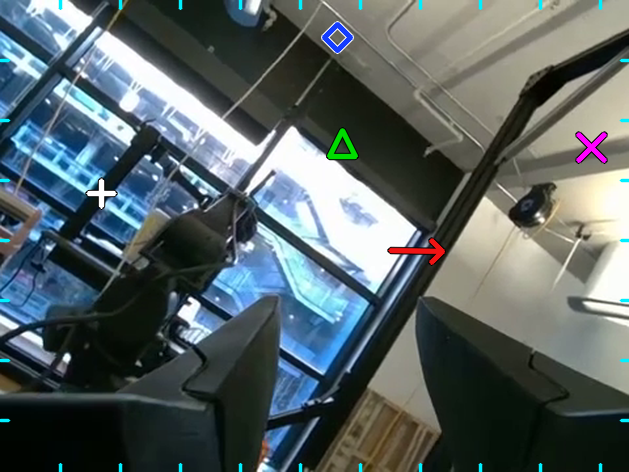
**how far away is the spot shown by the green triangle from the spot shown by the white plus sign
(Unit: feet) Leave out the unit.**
8.9

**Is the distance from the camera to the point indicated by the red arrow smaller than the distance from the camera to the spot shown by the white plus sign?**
Yes.

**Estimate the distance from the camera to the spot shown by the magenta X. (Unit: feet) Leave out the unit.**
9.0

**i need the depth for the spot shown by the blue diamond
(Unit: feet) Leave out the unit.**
11.4

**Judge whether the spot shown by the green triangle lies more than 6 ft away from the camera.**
Yes.

